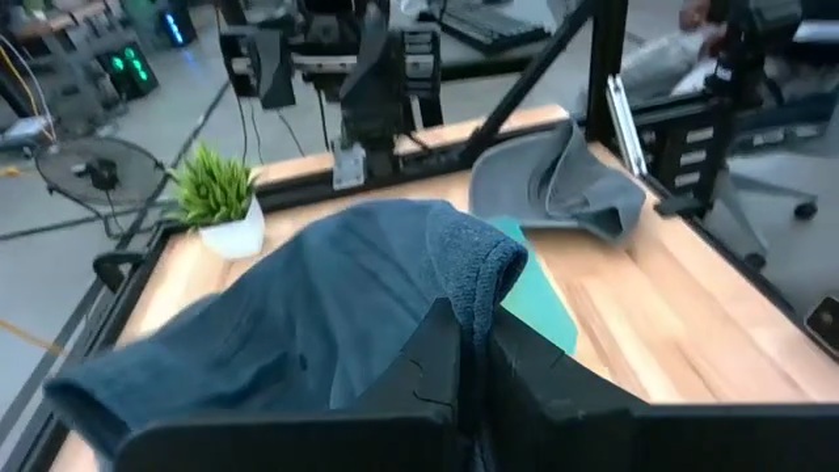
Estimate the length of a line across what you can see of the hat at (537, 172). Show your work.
True size ≈ 22.9 cm
Edge pixels: (476, 161), (644, 191)
Size in pixels = √((644 - 476)² + (191 - 161)²) = 171 px
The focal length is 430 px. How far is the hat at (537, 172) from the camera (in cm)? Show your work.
Depth = focal length × true size / size in pixels = 430 × 22.9 / 171 = 57.6 cm
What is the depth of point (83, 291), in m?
2.11
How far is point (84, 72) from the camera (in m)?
4.19
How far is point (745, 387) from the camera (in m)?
0.36
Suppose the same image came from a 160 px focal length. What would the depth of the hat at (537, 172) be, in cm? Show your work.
Depth = focal length × true size / size in pixels = 160 × 22.9 / 171 = 21.4 cm
